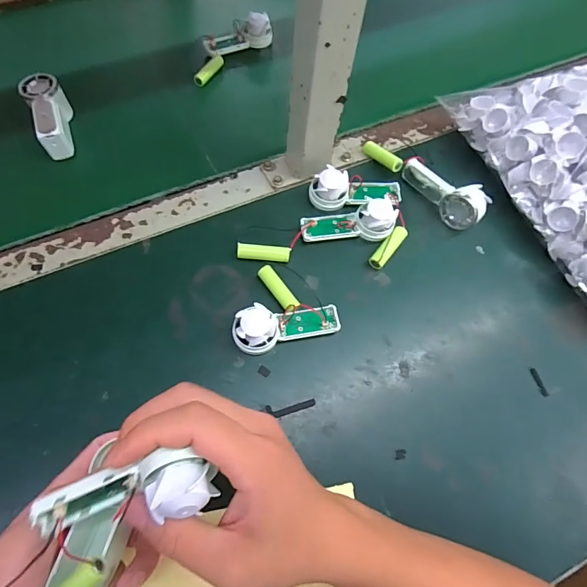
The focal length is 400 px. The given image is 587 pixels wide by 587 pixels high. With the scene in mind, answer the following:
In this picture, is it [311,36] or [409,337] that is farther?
[409,337]

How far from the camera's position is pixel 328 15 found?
283 mm

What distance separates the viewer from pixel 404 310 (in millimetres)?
386

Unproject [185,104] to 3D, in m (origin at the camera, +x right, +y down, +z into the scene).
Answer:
(-0.136, -0.238, 0.491)

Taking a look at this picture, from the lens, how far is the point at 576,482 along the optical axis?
343mm

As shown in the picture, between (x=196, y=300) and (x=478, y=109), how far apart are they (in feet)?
1.176

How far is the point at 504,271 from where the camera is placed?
0.413 m

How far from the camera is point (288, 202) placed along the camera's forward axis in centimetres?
42.1

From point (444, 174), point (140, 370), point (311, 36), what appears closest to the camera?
point (311, 36)

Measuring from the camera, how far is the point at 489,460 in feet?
1.118

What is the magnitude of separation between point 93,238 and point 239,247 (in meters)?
0.145

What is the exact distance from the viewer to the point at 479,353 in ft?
1.221

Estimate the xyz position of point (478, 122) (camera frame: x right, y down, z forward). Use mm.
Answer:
(199, -184, 434)

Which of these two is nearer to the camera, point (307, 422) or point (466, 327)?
point (307, 422)

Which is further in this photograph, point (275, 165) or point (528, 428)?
point (275, 165)

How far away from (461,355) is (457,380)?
24mm

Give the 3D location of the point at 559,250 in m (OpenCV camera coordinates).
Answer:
(0.261, -0.042, 0.403)

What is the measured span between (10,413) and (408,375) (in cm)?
33.3

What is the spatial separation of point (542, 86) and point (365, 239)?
241 mm

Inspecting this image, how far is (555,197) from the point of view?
397mm

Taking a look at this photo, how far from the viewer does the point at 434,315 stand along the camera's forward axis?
38.5 centimetres

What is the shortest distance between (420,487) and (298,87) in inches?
13.77

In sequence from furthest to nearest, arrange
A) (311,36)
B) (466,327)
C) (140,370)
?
(466,327), (140,370), (311,36)
